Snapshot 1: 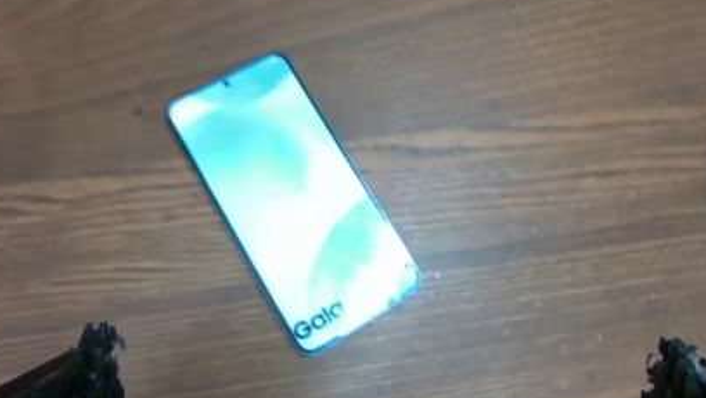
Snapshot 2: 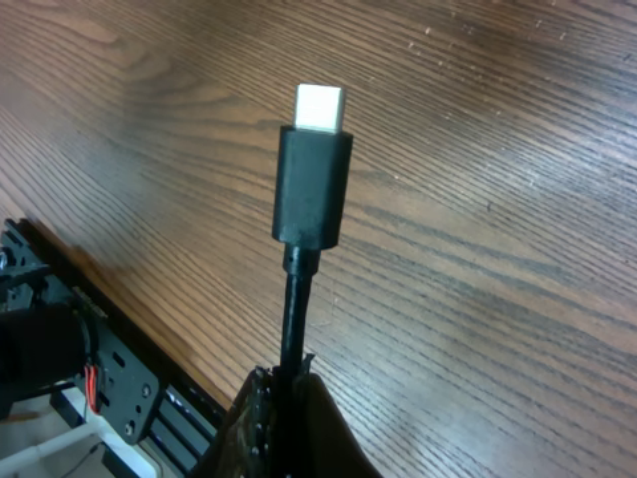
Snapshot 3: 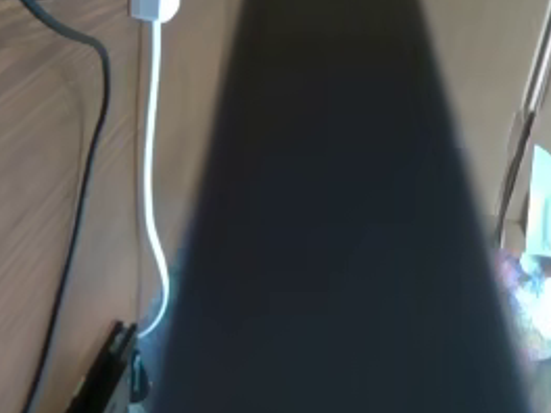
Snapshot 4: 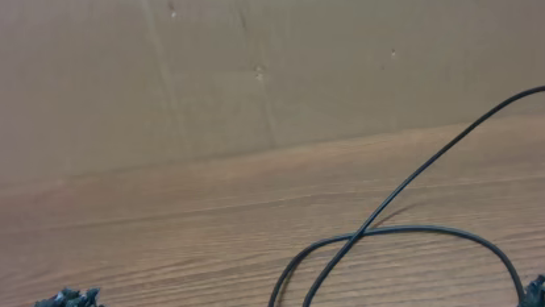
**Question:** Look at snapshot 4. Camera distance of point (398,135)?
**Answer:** Roughly 59.9 cm

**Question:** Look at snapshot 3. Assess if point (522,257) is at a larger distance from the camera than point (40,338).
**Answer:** Yes

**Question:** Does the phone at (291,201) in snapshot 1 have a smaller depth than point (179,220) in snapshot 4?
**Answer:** Yes

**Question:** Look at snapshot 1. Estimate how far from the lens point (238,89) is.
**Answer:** Roughly 32.0 cm

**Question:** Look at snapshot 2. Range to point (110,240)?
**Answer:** Roughly 37.0 cm

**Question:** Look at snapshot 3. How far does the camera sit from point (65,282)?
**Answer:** Roughly 49.2 cm

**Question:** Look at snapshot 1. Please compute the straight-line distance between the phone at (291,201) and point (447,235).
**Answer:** Roughly 9.0 cm

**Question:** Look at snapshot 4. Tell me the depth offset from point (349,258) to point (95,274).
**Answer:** Roughly 8.5 cm

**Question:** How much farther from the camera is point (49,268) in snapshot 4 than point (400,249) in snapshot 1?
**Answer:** 20.4 cm

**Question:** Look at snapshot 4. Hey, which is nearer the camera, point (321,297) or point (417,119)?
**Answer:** Point (321,297)

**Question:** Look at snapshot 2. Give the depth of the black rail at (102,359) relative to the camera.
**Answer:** Roughly 33.7 cm

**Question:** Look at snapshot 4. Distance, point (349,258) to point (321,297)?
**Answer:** Roughly 5.1 cm

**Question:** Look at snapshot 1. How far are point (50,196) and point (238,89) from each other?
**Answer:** Roughly 11.4 cm

